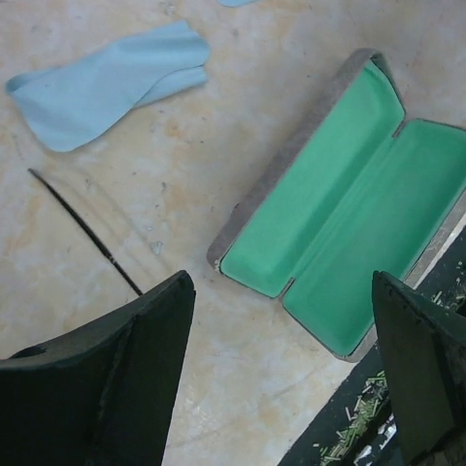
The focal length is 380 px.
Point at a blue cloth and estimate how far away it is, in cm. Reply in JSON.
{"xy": [69, 104], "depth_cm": 25.1}
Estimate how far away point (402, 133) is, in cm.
26.2
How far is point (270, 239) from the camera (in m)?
0.25
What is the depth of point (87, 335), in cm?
8.6
